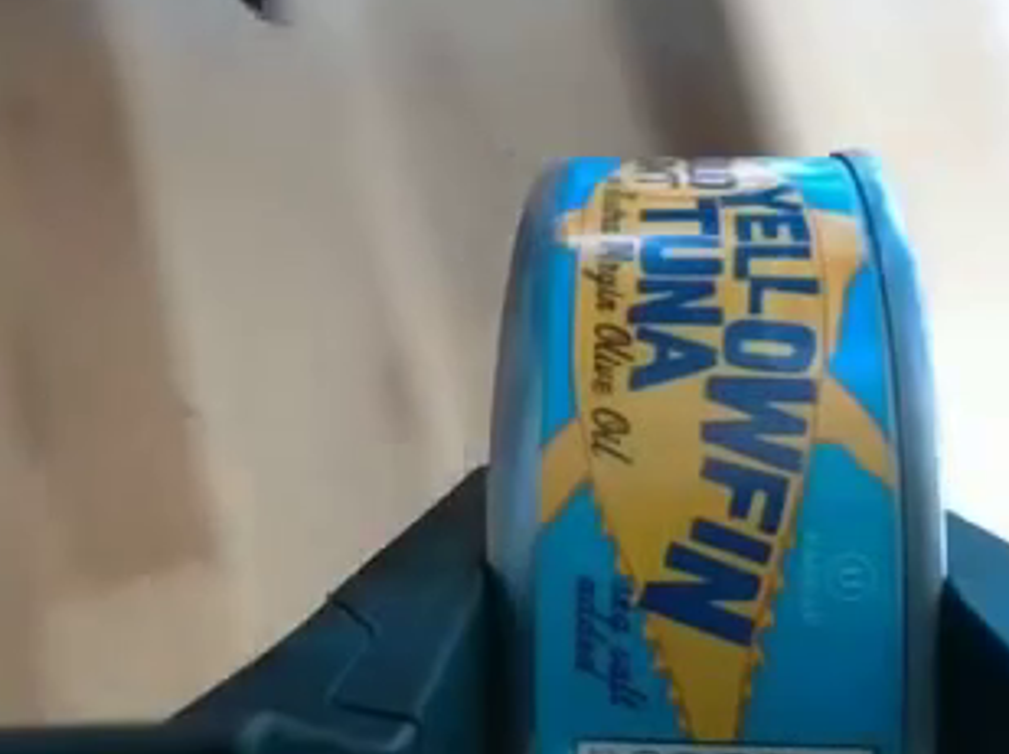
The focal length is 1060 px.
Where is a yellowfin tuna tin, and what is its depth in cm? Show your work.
Pixel: (723, 507)
Edges: (488, 533), (938, 533)
Size in the image = 938 - 488 = 450 px
Physical size: about 3.2 cm
Depth = focal length * physical size / size in the image = 1060 * 3.2 / 450 = 7.5 cm
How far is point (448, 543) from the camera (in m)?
0.085
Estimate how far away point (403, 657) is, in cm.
6.6
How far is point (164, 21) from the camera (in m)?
0.205
